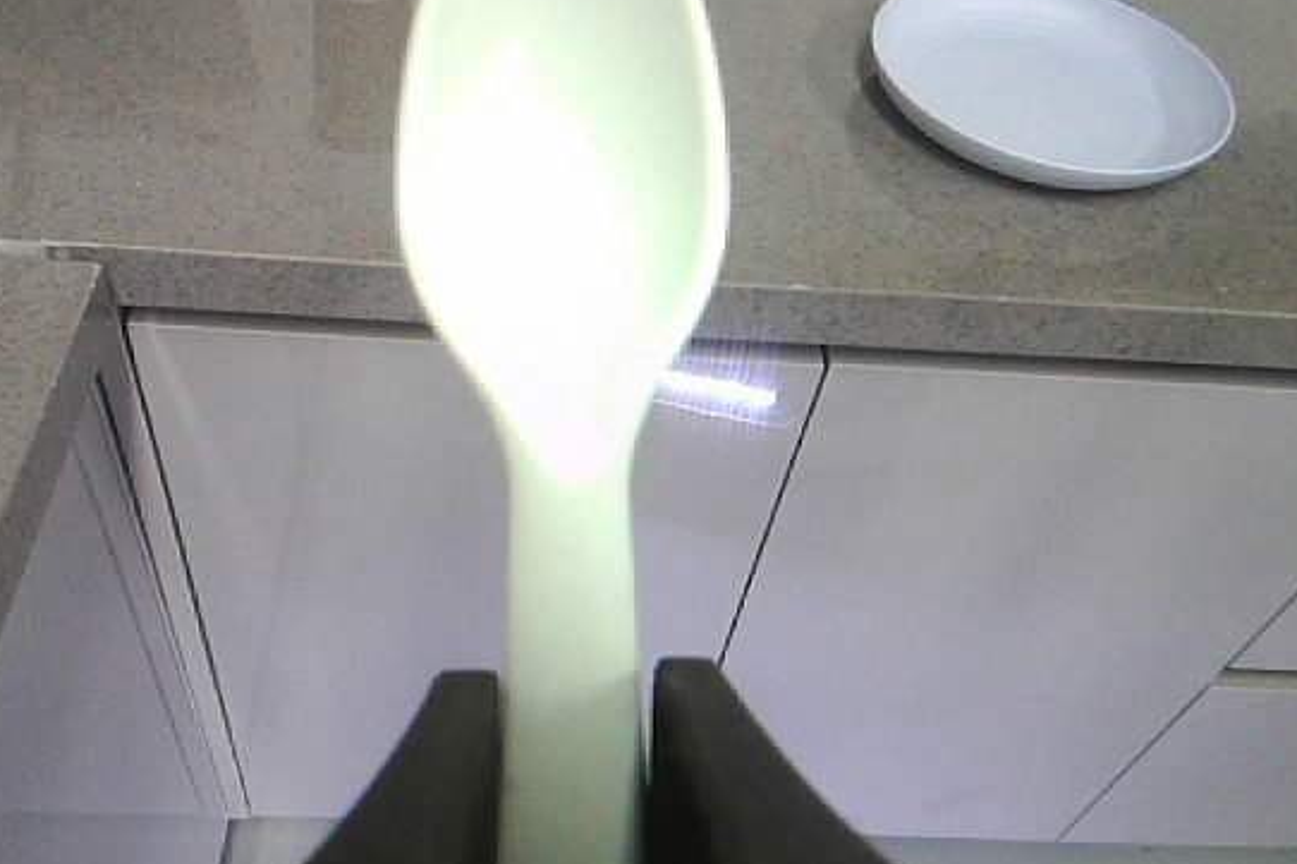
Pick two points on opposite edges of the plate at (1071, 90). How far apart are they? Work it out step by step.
Real size ≈ 22.4 cm
Endpoints: (873, 24), (1223, 141)
Size in the image = √((1223 - 873)² + (141 - 24)²) = 369 px
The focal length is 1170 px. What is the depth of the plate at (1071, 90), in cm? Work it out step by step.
Distance from the camera = focal length × real size / size in the image = 1170 × 22.4 / 369 = 71.0 cm
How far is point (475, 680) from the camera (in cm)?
10.8
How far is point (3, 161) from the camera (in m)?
0.655
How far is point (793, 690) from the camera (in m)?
0.992
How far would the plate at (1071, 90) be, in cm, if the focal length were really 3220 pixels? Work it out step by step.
Distance from the camera = focal length × real size / size in the image = 3220 × 22.4 / 369 = 195.5 cm
